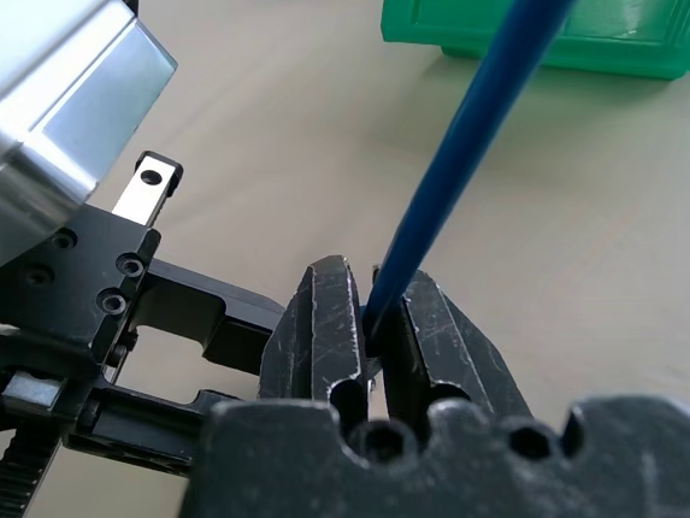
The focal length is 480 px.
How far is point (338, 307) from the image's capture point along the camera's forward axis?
0.082m

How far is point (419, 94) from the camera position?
239 mm

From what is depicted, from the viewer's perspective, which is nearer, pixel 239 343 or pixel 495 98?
pixel 495 98

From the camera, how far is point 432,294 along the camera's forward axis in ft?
0.284

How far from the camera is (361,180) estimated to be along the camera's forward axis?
0.708 ft

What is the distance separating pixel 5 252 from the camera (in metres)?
0.068

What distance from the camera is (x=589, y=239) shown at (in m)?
0.161

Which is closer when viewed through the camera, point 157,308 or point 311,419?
point 311,419

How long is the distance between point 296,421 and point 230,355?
7.3cm

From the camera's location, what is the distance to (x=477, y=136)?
6.8 cm

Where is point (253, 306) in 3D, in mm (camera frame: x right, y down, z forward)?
(-24, 12, 121)

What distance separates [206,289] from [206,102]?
220mm

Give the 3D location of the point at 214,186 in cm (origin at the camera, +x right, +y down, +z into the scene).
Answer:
(-6.9, -3.8, 24.8)

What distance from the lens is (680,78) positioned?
0.187 metres

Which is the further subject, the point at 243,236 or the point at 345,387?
the point at 243,236

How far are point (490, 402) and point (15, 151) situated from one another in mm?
72

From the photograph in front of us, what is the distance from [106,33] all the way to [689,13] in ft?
0.657
